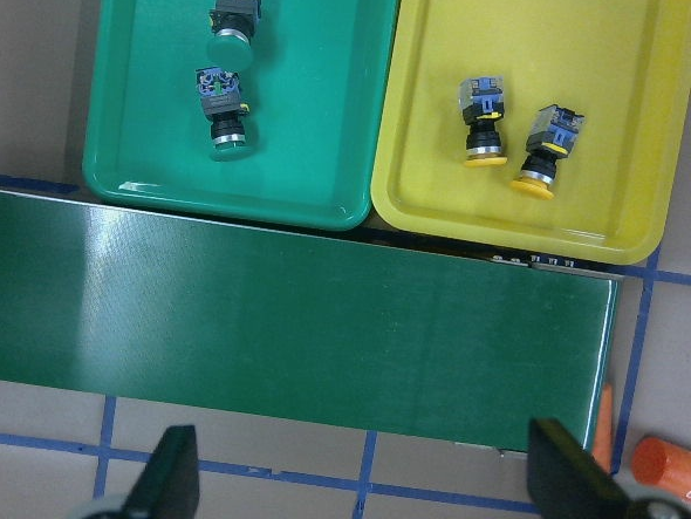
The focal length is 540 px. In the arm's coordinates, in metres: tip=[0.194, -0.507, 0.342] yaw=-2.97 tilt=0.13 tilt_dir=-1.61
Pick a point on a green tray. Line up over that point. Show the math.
Green tray: at (312, 86)
Where the gripper would land: (326, 315)
Offset right in the image: about -0.007 m
Offset up in the image: about 0.202 m
Image right, in the arm's axes = (cos(yaw), sin(yaw)) = (cos(-2.97), sin(-2.97)) = (-0.985, -0.171)
Image up, in the arm's axes = (-sin(yaw), cos(yaw)) = (0.171, -0.985)
Move = offset right * image right + offset up * image up = -0.007 * (-0.985, -0.171) + 0.202 * (0.171, -0.985) = (0.041, -0.198) m
Goal = tip + move = (0.194, -0.507) + (0.041, -0.198) = (0.235, -0.705) m
Distance to move = sqrt(0.041^2 + (-0.198)^2) = 0.202 m
Lined up already (within 0.02 m)? 0.202 >= 0.02, so no
